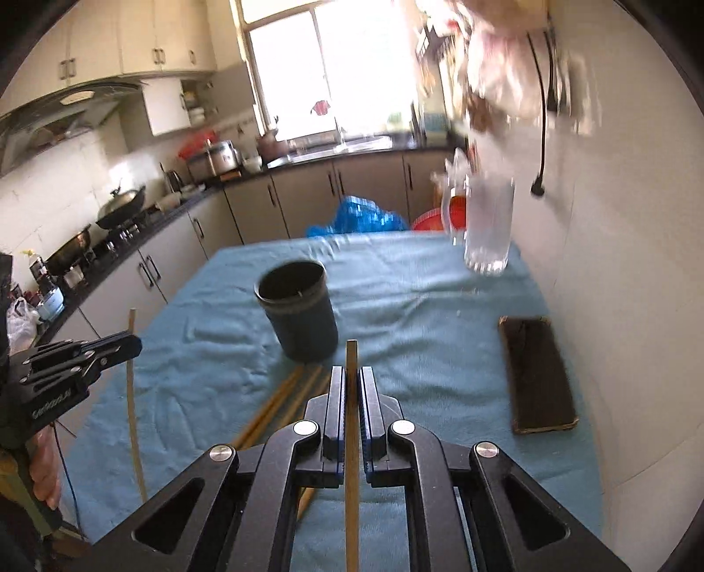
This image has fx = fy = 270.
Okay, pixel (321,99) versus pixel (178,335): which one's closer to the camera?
Pixel (178,335)
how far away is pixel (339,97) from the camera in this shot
1.53 metres
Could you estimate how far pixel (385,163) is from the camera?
1.25 metres
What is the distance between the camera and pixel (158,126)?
1.07 metres
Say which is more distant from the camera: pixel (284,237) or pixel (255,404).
Pixel (284,237)
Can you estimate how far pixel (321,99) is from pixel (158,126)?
1.04 metres
